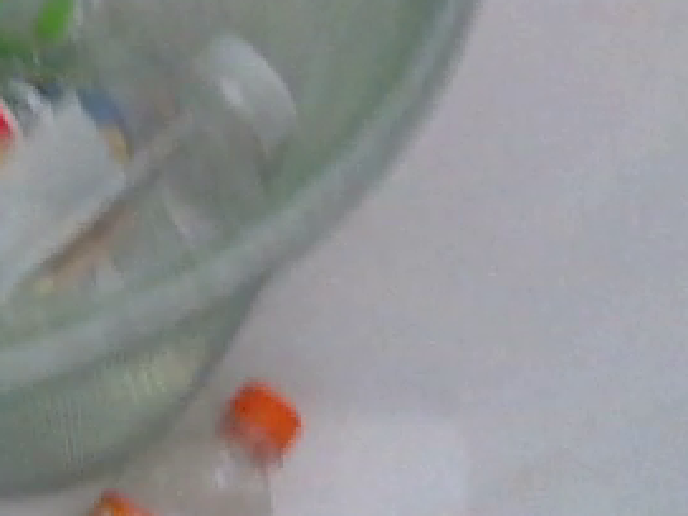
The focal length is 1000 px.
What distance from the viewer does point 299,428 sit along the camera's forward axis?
0.406m

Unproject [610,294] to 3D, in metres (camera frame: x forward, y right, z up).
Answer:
(0.491, 0.124, -0.017)

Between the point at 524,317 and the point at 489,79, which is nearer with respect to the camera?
the point at 524,317

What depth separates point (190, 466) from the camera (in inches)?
15.23

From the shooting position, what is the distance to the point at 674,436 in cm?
47.1

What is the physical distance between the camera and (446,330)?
0.467 meters

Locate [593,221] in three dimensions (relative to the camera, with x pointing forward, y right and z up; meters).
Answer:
(0.504, 0.120, 0.018)

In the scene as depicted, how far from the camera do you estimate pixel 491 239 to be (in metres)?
0.489

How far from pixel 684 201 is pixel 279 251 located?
1.307ft

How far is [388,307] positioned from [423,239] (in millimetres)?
40

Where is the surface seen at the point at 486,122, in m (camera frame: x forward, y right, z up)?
(0.512, 0.070, 0.068)

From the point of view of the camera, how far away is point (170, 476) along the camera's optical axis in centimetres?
38.1

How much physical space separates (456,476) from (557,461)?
47mm

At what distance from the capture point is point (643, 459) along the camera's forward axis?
0.464 metres

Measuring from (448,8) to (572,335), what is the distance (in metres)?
0.315

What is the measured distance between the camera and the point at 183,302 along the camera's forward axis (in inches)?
6.16

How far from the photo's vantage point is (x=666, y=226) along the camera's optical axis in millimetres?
511

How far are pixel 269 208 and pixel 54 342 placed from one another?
0.042 metres

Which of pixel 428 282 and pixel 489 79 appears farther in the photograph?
pixel 489 79

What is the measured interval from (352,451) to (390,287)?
0.079 meters
